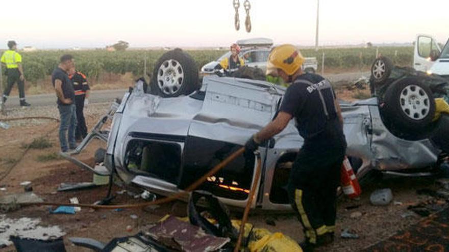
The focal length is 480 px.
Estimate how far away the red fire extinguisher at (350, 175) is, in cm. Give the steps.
Endpoints: (344, 157), (358, 196)
Actual span ≈ 38.8 cm
Span in the image = √((358 - 344)² + (196 - 157)²) = 41 px
Depth = focal length · actual span / span in the image = 480 · 38.8 / 41 = 454.2 cm
